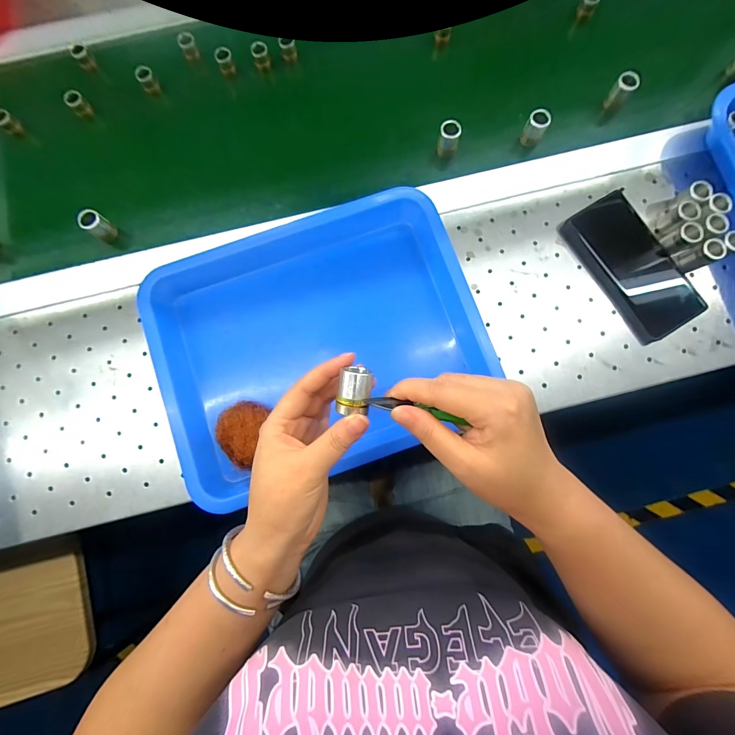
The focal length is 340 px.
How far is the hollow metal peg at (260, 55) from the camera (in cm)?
42.9
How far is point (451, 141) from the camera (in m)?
0.393
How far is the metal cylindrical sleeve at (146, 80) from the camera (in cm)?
42.4
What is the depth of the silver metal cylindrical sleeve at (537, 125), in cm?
40.2
